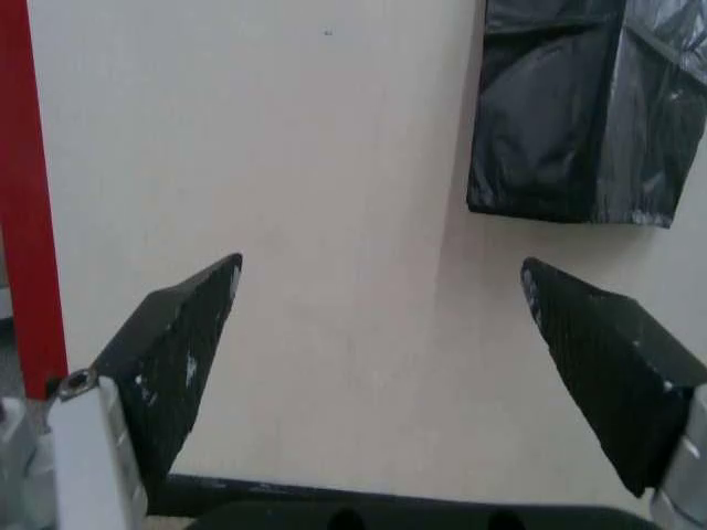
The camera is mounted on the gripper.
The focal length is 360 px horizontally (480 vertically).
depth at point (x=286, y=411): 19 inches.
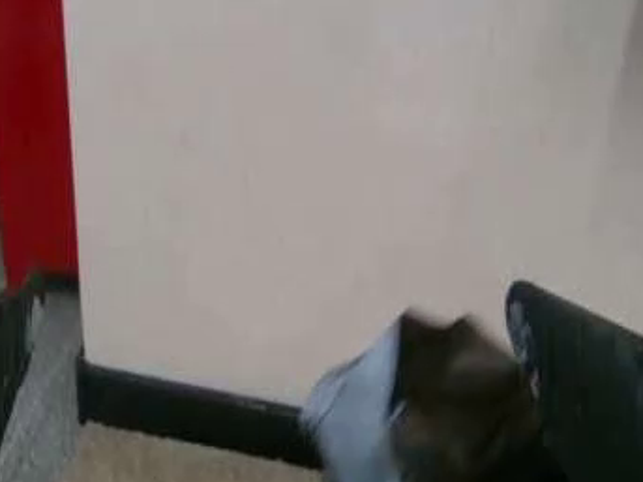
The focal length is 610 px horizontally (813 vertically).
depth at point (x=302, y=210): 21 inches.
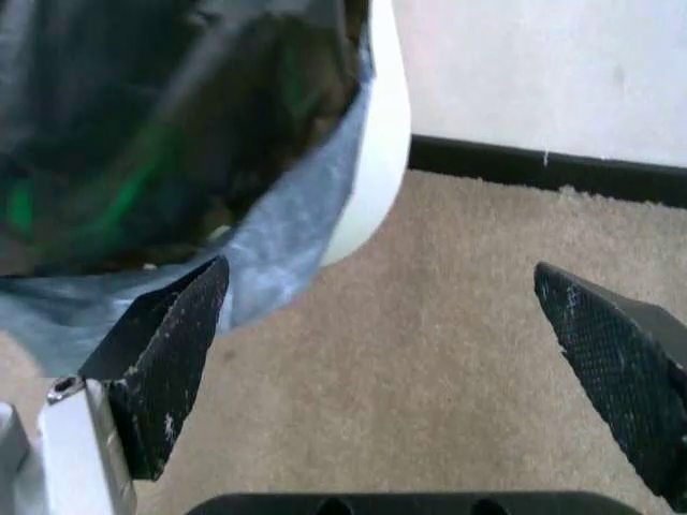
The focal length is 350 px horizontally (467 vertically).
depth at point (x=684, y=97): 17 inches.
